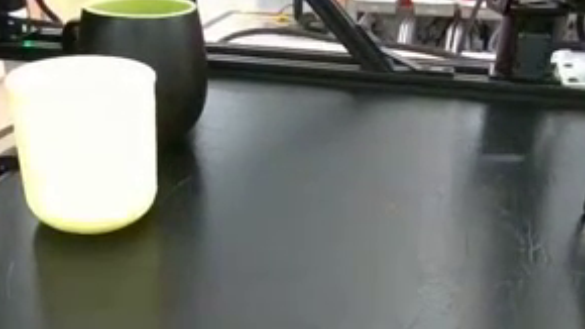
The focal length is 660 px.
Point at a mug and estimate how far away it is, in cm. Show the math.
Position in the image: (140, 27)
Edges: (103, 0), (204, 102)
Size in pixels = √((204 − 103)² + (102 − 0)²) = 144 px
Real size ≈ 10.6 cm
Distance = focal length × real size ÷ size in pixels = 660 × 10.6 ÷ 144 = 48.6 cm
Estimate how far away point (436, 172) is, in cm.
47.2
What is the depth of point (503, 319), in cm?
32.4
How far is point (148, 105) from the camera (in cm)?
37.6
